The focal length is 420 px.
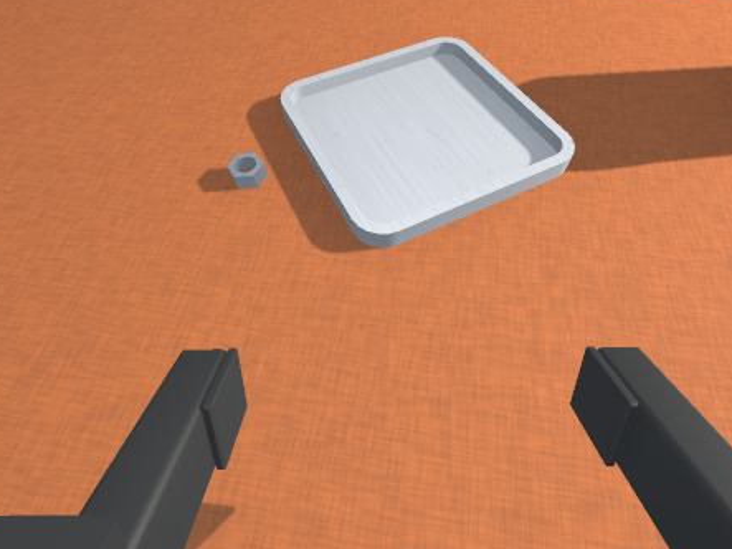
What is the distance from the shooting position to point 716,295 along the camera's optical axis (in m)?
0.172

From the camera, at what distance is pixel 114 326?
0.174 metres

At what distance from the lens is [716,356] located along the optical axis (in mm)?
159

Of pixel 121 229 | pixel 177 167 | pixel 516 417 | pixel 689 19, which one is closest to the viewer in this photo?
pixel 516 417

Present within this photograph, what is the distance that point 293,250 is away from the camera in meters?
0.191

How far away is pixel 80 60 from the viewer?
275 mm

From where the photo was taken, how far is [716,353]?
160 millimetres

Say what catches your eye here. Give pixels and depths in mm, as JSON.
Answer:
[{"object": "nut", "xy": [247, 164], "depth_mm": 216}, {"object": "tray", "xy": [422, 138], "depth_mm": 223}]

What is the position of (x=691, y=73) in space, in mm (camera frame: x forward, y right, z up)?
(249, 197, 121)

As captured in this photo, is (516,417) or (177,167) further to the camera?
(177,167)

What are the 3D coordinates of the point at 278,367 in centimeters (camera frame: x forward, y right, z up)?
(16.3, -3.4, -3.6)

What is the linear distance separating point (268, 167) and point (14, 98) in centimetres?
17.3

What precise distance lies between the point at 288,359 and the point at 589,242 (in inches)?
5.57

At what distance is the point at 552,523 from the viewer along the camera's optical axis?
0.133m

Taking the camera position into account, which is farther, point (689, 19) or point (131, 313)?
point (689, 19)

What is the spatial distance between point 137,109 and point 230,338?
16.4 cm

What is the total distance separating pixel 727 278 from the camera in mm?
176

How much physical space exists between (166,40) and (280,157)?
0.145 m
